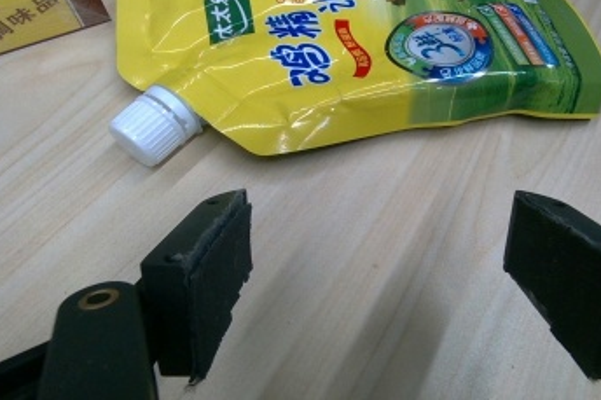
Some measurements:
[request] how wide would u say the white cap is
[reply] 2.5cm.
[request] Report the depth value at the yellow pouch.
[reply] 14.3cm.
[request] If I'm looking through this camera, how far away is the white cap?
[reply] 12.8cm.
